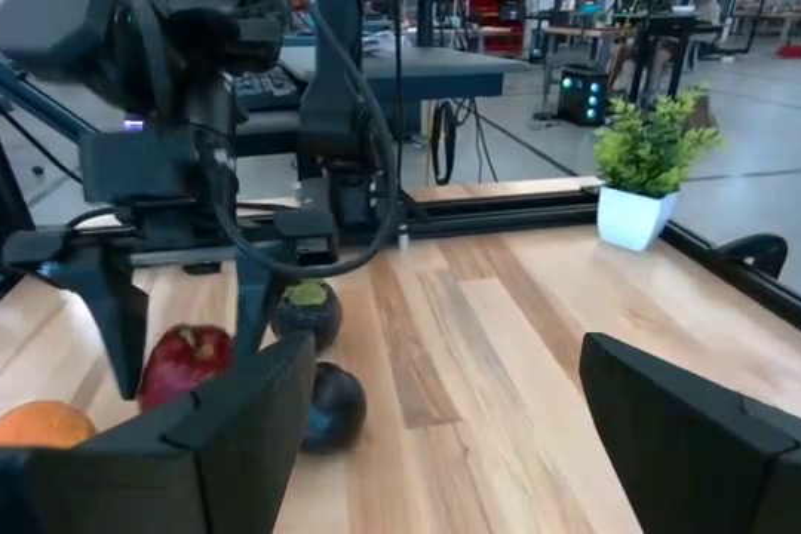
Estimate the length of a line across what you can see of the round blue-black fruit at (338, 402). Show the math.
Real size ≈ 4.9 cm
Edge pixels: (329, 452), (345, 371)
Size in the image = √((345 − 329)² + (452 − 371)²) = 83 px
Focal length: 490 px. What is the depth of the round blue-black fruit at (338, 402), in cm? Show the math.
Depth = focal length × real size ÷ size in the image = 490 × 4.9 ÷ 83 = 28.9 cm
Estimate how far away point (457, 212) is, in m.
0.616
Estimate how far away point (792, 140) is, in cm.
370.8
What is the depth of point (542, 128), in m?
4.246
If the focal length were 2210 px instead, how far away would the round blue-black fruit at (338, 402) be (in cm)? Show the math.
Depth = focal length × real size ÷ size in the image = 2210 × 4.9 ÷ 83 = 130.5 cm
